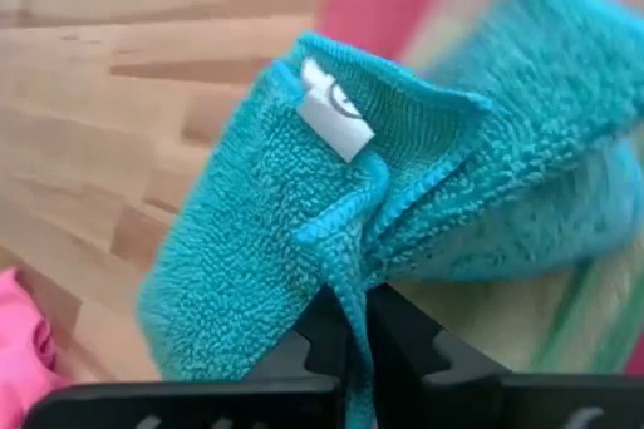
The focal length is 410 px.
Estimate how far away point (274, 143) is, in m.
0.115
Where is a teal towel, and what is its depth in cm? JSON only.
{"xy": [488, 154], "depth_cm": 9.5}
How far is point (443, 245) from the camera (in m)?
0.109
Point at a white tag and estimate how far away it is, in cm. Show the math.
Pixel: (327, 111)
Endpoints: (311, 127), (344, 94)
Span in the image = sqrt((344 - 311)^2 + (127 - 94)^2) = 47 px
True span: about 1.2 cm
Distance = focal length * true span / span in the image = 410 * 1.2 / 47 = 10.5 cm
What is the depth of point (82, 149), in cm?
34.5
